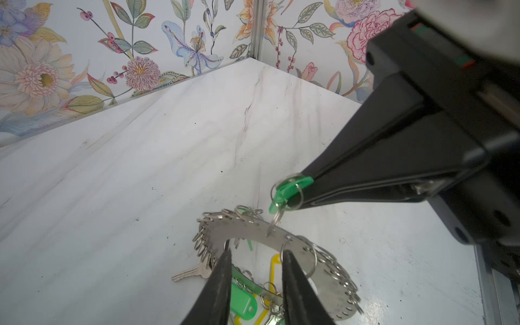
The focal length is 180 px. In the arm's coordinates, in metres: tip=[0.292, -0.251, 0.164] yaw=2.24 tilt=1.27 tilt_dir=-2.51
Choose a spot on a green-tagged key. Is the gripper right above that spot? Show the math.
Green-tagged key: at (242, 306)
Spot straight below the gripper: (240, 314)
Error right in the image ≈ 0.002 m
Error up in the image ≈ 0.005 m
Image right, in the arm's axes = (cos(yaw), sin(yaw)) = (cos(2.24), sin(2.24)) = (-0.620, 0.784)
Image up, in the arm's axes = (-sin(yaw), cos(yaw)) = (-0.784, -0.620)
Move = error right × image right + error up × image up = 0.002 × (-0.620, 0.784) + 0.005 × (-0.784, -0.620) = (-0.005, -0.002) m
Goal = tip + move = (0.292, -0.251) + (-0.005, -0.002) = (0.287, -0.253) m
Distance to move = √((-0.005)² + (-0.002)²) = 0.005 m
Lined up (within 0.02 m)? 0.005 < 0.02, so yes
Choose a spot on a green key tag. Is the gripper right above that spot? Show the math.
Green key tag: at (286, 190)
Spot straight below the gripper: (240, 314)
Error right in the image ≈ 0.014 m
Error up in the image ≈ 0.026 m
Image right, in the arm's axes = (cos(yaw), sin(yaw)) = (cos(2.24), sin(2.24)) = (-0.620, 0.784)
Image up, in the arm's axes = (-sin(yaw), cos(yaw)) = (-0.784, -0.620)
Move = error right × image right + error up × image up = 0.014 × (-0.620, 0.784) + 0.026 × (-0.784, -0.620) = (-0.029, -0.005) m
Goal = tip + move = (0.292, -0.251) + (-0.029, -0.005) = (0.263, -0.256) m
Distance to move = √((-0.029)² + (-0.005)²) = 0.029 m
Lined up (within 0.02 m)? 0.029 ≥ 0.02, so no
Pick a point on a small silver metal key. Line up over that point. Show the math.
Small silver metal key: at (203, 271)
Spot straight below the gripper: (240, 314)
Error right in the image ≈ -0.048 m
Error up in the image ≈ 0.039 m
Image right, in the arm's axes = (cos(yaw), sin(yaw)) = (cos(2.24), sin(2.24)) = (-0.620, 0.784)
Image up, in the arm's axes = (-sin(yaw), cos(yaw)) = (-0.784, -0.620)
Move = error right × image right + error up × image up = -0.048 × (-0.620, 0.784) + 0.039 × (-0.784, -0.620) = (-0.001, -0.062) m
Goal = tip + move = (0.292, -0.251) + (-0.001, -0.062) = (0.291, -0.313) m
Distance to move = √((-0.001)² + (-0.062)²) = 0.062 m
Lined up already (within 0.02 m)? 0.062 ≥ 0.02, so no
